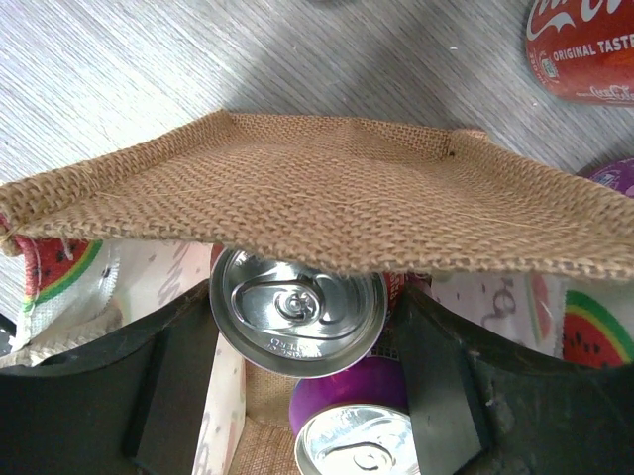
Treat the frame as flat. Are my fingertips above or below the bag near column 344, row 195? below
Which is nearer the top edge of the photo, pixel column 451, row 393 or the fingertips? the fingertips
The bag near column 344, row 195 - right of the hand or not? yep
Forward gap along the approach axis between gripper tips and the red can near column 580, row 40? 51 mm
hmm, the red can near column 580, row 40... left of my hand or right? right
